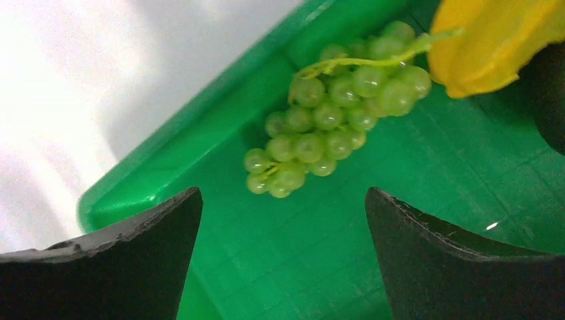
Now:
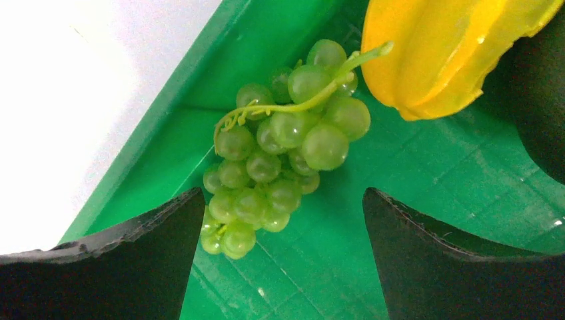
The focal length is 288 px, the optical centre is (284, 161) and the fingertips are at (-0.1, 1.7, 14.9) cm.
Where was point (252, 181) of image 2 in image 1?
[314, 127]
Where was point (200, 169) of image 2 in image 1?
[254, 120]
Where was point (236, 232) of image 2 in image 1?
[290, 170]
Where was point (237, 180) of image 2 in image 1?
[302, 124]
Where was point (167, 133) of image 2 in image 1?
[253, 76]
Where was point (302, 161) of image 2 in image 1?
[362, 115]
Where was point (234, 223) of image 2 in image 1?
[289, 163]
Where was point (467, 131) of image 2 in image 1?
[489, 117]
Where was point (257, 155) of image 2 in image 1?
[325, 105]
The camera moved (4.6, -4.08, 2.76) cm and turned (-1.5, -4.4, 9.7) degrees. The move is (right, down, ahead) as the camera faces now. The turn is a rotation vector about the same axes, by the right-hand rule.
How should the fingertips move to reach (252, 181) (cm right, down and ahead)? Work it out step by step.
Match in image 1: (314, 127)
Lens distortion: small
Corrected for the turn = (314, 127) rotated by (1.5, 4.4, -9.7) degrees = (330, 112)
Shift in x = 330 - 252 = 78 px
Pixels from centre = 330 - 284 = 46 px
Depth = (focal length * move right - pixels from centre * move ahead) / shift = (288 * 4.6 - 46 * 2.76) / 78 = (1324.8 - 126.96) / 78 = 1197.84 / 78 = 15.4 cm
Right of the camera = (x - centre x) * depth / focal length = (252 - 284) * 15.4 / 288 = -1.7 cm
Down from the camera = (y - centre y) * depth / focal length = (181 - 161) * 15.4 / 288 = 1.1 cm
From the fingertips = (right, down, depth) - fingertips = (-1.7, 1.1, 15.4) - (-0.1, 1.7, 14.9) = (-1.6, -0.6, 0.5) cm
Between the fingers? maybe
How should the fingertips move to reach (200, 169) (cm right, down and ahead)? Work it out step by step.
Match in image 1: (254, 120)
Lens distortion: small
Corrected for the turn = (254, 120) rotated by (1.5, 4.4, -9.7) degrees = (269, 116)
Shift in x = 269 - 200 = 69 px
Pixels from centre = 269 - 284 = -15 px
Depth = (focal length * move right - pixels from centre * move ahead) / shift = (288 * 4.6 - (-15) * 2.76) / 69 = (1324.8 - (-41.4)) / 69 = 1366.2 / 69 = 19.8 cm
Right of the camera = (x - centre x) * depth / focal length = (200 - 284) * 19.8 / 288 = -5.8 cm
Down from the camera = (y - centre y) * depth / focal length = (169 - 161) * 19.8 / 288 = 0.6 cm
From the fingertips = (right, down, depth) - fingertips = (-5.8, 0.6, 19.8) - (-0.1, 1.7, 14.9) = (-5.7, -1.1, 4.9) cm
Between the fingers? no
